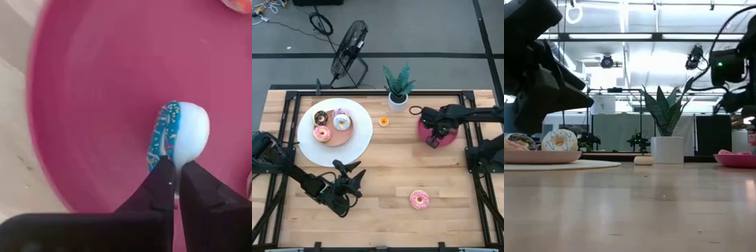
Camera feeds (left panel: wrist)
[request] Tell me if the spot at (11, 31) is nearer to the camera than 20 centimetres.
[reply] Yep.
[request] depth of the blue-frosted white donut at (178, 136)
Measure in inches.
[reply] 3.9 inches.
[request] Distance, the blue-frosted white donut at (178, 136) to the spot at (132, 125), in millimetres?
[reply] 38 millimetres.
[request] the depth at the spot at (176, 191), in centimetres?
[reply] 8.8 centimetres.
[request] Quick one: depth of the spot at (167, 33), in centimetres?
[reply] 11.8 centimetres.
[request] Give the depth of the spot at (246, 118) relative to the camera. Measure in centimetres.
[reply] 13.4 centimetres.
